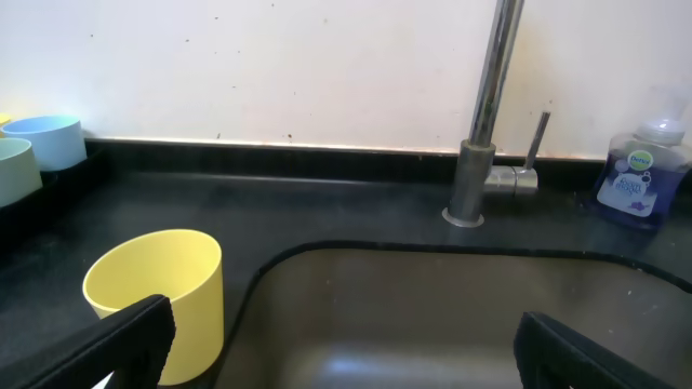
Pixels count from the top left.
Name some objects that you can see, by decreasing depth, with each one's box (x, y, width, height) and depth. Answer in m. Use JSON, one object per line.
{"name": "light blue cup", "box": [1, 116, 85, 55], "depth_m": 0.417}
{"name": "black tray", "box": [0, 149, 110, 106], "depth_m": 0.407}
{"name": "soap dispenser bottle", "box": [591, 93, 101, 136], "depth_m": 0.402}
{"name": "metal faucet", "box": [442, 0, 108, 227], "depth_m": 0.377}
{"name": "sink basin", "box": [216, 250, 476, 139], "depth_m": 0.334}
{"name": "yellow cup", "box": [83, 230, 141, 155], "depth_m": 0.260}

